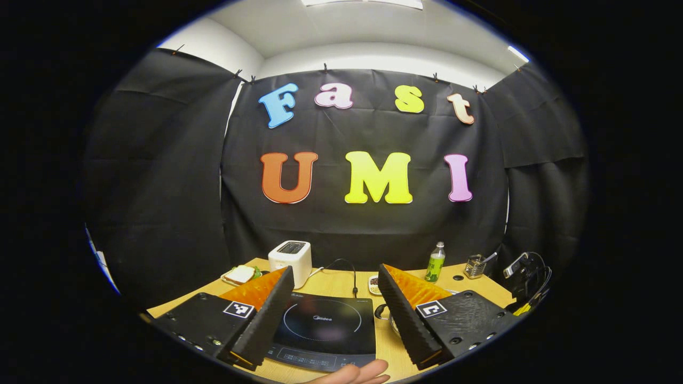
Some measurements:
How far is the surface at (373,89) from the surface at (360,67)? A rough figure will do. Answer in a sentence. Between the surface at (373,89) and the surface at (360,67), the distance is 32 cm.
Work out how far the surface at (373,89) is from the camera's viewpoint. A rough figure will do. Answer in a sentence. The camera sees the surface at (373,89) at a depth of 82 cm.
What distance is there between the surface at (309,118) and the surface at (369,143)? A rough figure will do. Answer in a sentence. The direct distance between the surface at (309,118) and the surface at (369,143) works out to 36 cm.
